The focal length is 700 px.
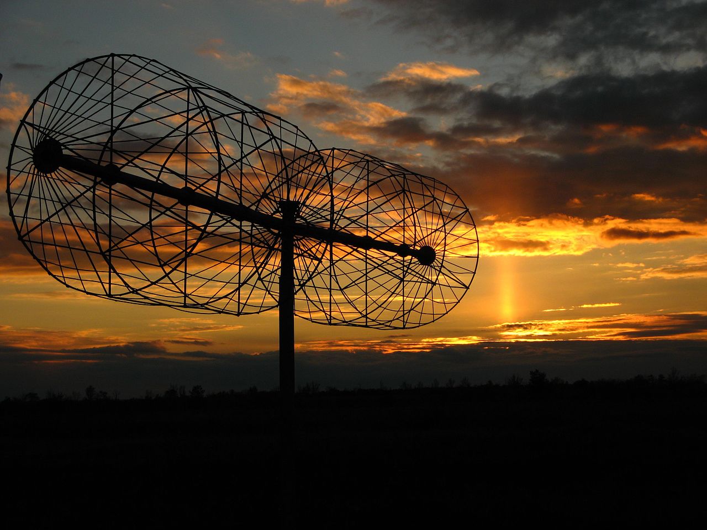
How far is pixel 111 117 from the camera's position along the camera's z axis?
520 centimetres

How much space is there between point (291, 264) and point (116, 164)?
2161mm

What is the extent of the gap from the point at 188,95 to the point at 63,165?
1142mm

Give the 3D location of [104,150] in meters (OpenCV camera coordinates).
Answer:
(-1.80, -0.83, 5.04)

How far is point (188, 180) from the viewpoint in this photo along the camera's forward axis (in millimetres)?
5660

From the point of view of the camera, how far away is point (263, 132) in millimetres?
6418

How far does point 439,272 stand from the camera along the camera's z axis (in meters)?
8.59

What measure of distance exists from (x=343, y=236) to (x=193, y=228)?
214 centimetres

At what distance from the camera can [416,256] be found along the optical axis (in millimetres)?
8297

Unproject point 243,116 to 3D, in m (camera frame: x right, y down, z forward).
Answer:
(-0.98, -1.32, 6.23)

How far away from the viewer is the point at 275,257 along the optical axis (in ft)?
23.4

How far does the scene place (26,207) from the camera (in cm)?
542

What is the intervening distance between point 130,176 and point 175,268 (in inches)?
30.9

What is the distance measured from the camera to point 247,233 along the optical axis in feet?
20.4

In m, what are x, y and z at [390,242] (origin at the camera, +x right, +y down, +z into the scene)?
(0.42, -0.26, 7.94)

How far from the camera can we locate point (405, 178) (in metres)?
8.46

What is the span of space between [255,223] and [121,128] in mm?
1618

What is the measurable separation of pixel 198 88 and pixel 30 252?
6.06ft
